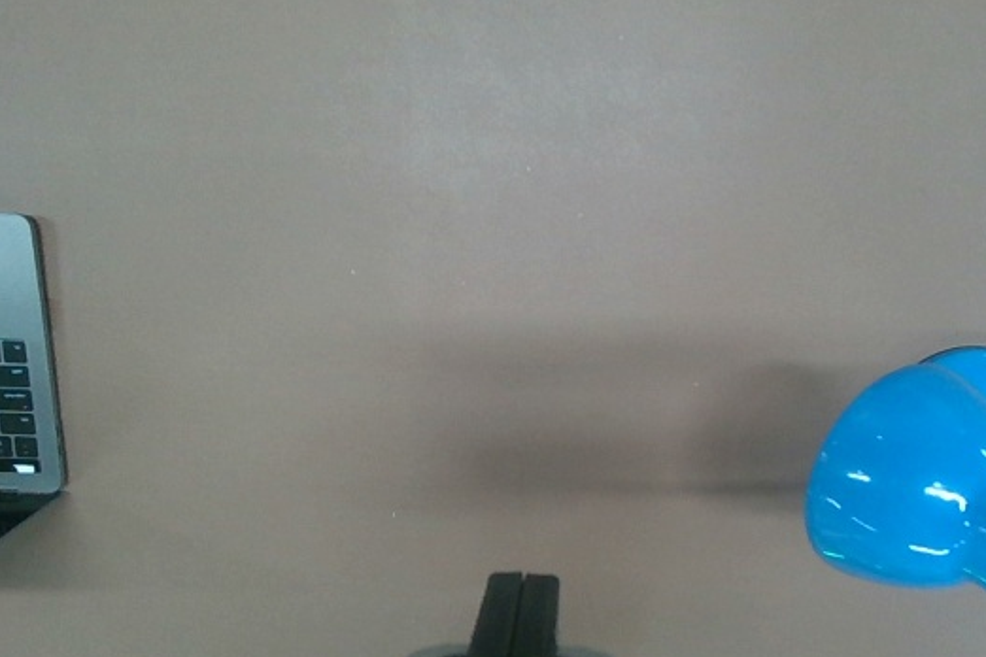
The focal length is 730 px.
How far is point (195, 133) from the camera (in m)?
0.514
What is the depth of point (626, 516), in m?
0.579
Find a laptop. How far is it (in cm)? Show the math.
Pixel: (14, 431)
Endpoints: (16, 214), (16, 525)
Span in pixels = 525 − 214 = 311 px
Real span ≈ 22.8 cm
Depth = focal length × real span ÷ span in pixels = 730 × 22.8 ÷ 311 = 53.5 cm
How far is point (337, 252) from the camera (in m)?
0.533
